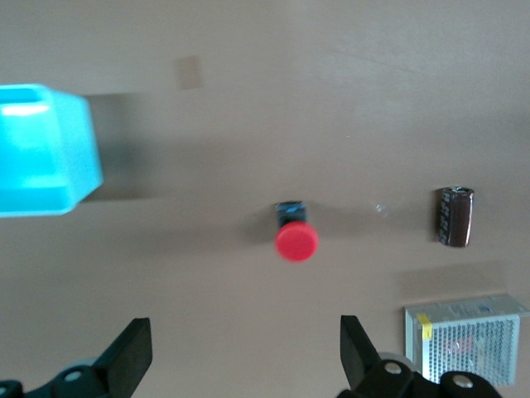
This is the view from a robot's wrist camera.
(1) If this photo were flipped horizontally, which side would the cyan box seen at (50, 167) be on, left or right?
Solution: right
(2) Of the two upright gridlines in a rule-of-thirds overlay, which one, left or right, is more distant from the cyan box seen at (50, 167)?
Solution: right
